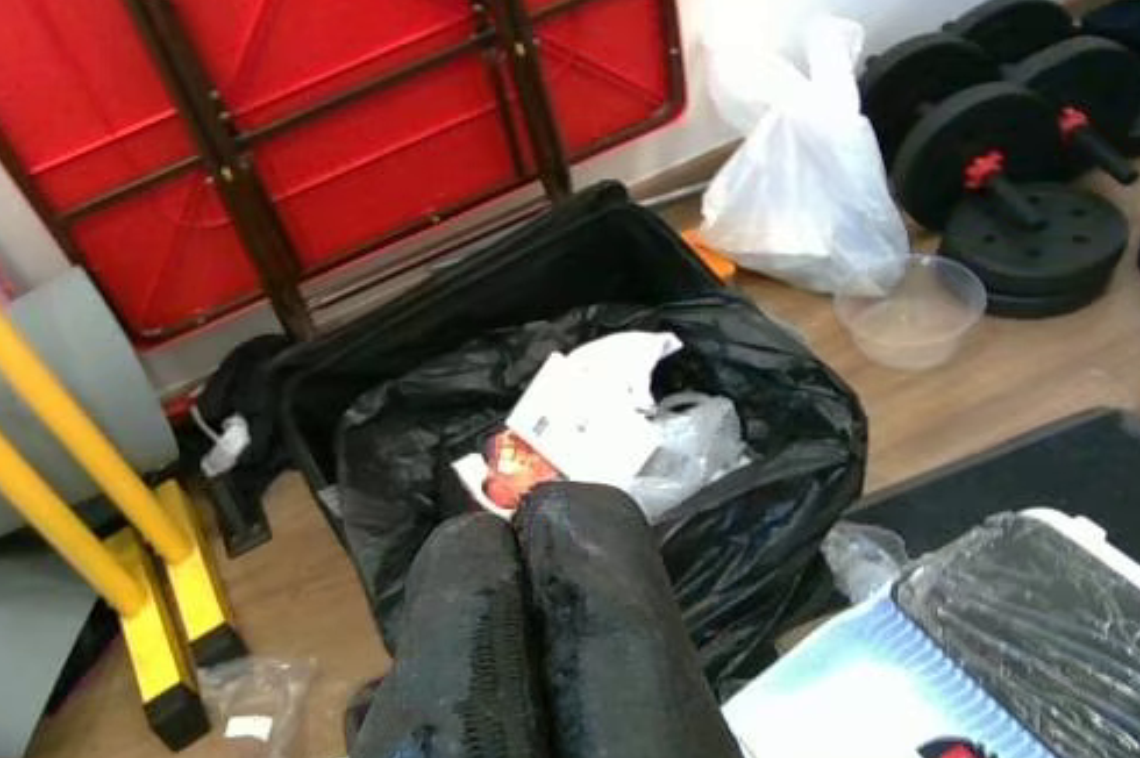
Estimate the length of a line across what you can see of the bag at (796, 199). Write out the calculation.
True size ≈ 33.8 cm
Edge pixels: (763, 50), (817, 291)
Size in pixels = sqrt((817 - 763)^2 + (291 - 50)^2) = 247 px
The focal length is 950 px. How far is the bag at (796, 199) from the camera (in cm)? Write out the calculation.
Depth = focal length * true size / size in pixels = 950 * 33.8 / 247 = 130.0 cm
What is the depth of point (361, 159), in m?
1.243
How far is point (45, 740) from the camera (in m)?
1.154
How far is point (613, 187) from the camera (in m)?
1.078
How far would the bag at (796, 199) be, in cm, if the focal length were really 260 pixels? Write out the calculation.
Depth = focal length * true size / size in pixels = 260 * 33.8 / 247 = 35.6 cm
